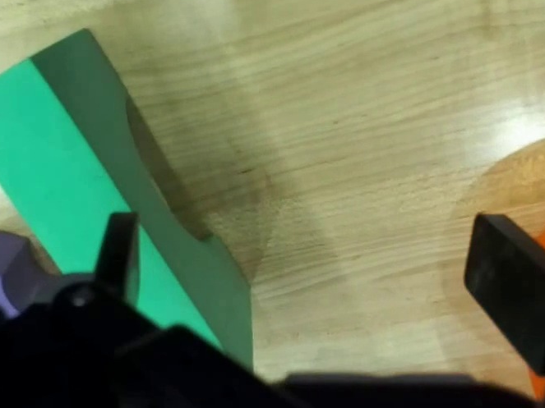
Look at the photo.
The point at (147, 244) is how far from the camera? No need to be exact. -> 0.21 meters
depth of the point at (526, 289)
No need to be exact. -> 0.14 meters
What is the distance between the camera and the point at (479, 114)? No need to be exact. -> 0.28 meters
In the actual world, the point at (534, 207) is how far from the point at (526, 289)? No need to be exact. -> 0.17 meters
